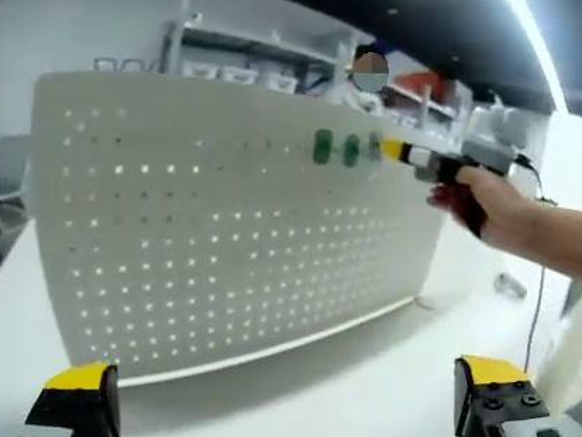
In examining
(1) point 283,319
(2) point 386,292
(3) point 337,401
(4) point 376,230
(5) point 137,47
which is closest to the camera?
(3) point 337,401

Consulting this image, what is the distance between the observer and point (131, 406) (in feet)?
0.925

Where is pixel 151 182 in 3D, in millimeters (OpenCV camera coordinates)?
(-134, -35, 264)

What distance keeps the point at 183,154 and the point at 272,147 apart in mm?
100

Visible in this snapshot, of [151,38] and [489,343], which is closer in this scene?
[489,343]

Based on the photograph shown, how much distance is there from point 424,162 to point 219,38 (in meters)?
2.360

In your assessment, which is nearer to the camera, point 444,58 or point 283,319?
point 283,319

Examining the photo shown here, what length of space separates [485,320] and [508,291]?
27.2 cm

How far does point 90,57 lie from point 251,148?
264.3 cm

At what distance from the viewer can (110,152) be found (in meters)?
0.232

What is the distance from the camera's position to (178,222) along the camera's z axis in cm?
29.3

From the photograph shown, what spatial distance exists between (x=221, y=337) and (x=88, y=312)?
0.182 metres

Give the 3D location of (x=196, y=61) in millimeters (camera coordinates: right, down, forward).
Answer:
(-846, -1431, 2357)

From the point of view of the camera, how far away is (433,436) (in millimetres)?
292

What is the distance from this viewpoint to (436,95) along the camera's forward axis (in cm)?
427.6

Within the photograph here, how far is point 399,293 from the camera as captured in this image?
2.006 feet

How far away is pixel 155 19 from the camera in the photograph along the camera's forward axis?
2067 millimetres

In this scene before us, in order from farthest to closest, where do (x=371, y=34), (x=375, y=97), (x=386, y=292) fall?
(x=371, y=34) > (x=375, y=97) > (x=386, y=292)

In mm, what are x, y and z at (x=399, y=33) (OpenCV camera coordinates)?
(1377, -2335, 3074)

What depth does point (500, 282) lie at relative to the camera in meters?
0.758

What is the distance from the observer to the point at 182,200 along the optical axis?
0.946 ft

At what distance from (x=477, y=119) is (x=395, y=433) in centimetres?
40.0

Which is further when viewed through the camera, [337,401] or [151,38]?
[151,38]
